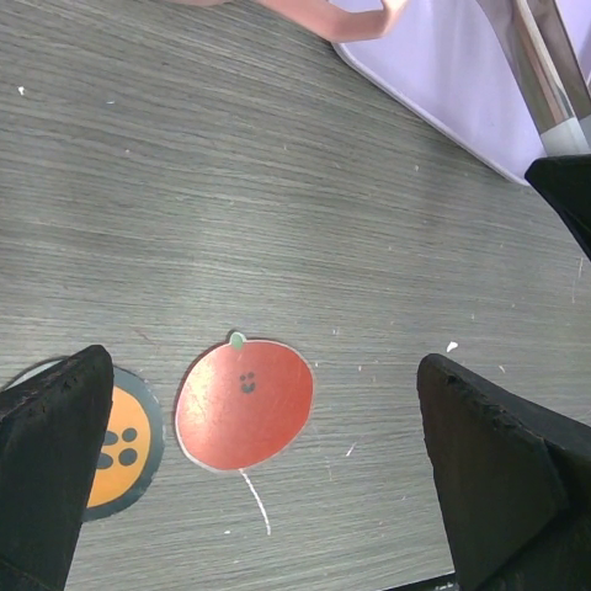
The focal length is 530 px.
Q: lateral offset of the lilac tray at <435, 62> from the end effector's fingertips. Use centimeters. No need to be exact. Digits only. Positive means right. 10
What depth would a depth sensor at the camera report for the lilac tray at <435, 62> (centimeters)? No need to be exact. Digits only. 32
